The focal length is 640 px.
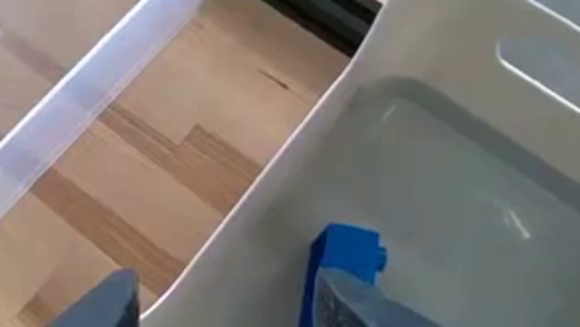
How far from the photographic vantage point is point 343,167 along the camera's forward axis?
0.289 metres

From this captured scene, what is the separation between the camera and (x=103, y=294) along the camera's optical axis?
91 mm

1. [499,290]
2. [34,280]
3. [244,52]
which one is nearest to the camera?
[34,280]

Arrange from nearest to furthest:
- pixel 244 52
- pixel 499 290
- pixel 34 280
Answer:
pixel 34 280 → pixel 499 290 → pixel 244 52

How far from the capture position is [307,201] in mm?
281

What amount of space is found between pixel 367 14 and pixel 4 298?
0.664 feet

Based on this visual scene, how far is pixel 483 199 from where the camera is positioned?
0.964 feet

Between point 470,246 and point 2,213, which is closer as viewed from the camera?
point 2,213

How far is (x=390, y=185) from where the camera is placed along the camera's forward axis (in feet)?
0.951

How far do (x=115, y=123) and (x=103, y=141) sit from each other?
0.033 ft

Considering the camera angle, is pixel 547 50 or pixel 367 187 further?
pixel 367 187

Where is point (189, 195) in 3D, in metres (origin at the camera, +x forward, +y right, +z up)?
(0.277, -0.045, -0.014)

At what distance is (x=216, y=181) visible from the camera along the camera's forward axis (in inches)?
11.07

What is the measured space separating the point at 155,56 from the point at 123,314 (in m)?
0.229

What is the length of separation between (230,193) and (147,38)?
0.249ft

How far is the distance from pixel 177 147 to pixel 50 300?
0.086 m

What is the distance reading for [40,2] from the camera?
0.977ft

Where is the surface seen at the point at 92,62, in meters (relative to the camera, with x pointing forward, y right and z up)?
(0.233, -0.074, 0.038)

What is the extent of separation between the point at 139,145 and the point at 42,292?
77 millimetres

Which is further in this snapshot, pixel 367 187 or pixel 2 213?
pixel 367 187

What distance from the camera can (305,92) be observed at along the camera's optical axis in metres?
0.303

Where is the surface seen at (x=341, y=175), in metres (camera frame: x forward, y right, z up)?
(0.288, 0.021, -0.005)

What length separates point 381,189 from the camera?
0.289m
